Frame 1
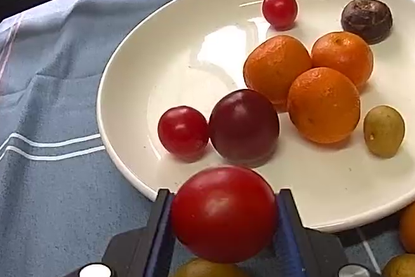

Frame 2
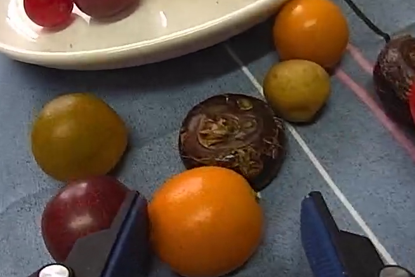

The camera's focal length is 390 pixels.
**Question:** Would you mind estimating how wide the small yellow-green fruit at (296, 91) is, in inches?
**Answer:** 1.1 inches.

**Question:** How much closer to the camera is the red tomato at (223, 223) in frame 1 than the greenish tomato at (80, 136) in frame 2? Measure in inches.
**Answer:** 1.7 inches.

